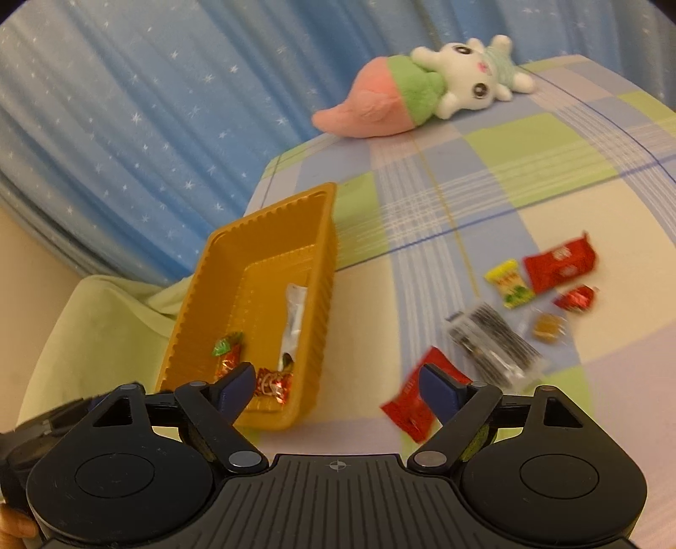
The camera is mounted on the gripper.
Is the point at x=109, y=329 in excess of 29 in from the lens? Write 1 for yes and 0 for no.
1

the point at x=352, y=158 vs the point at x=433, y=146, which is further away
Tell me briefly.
Probably the point at x=352, y=158.

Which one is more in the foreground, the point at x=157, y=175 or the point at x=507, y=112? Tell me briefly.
That's the point at x=507, y=112.

